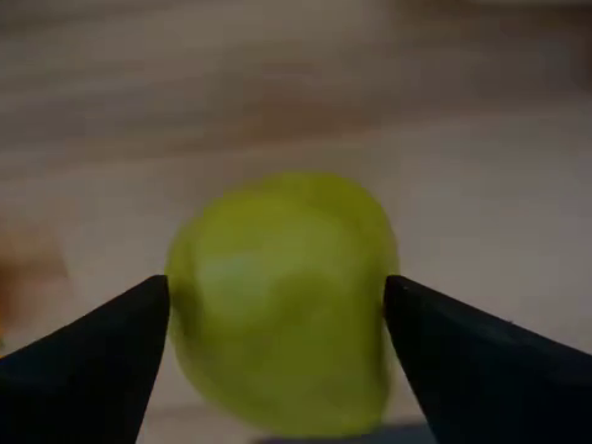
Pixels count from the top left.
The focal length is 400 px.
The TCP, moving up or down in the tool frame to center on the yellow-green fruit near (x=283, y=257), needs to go 0.6 inches up.
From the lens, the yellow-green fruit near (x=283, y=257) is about 3.9 inches away.
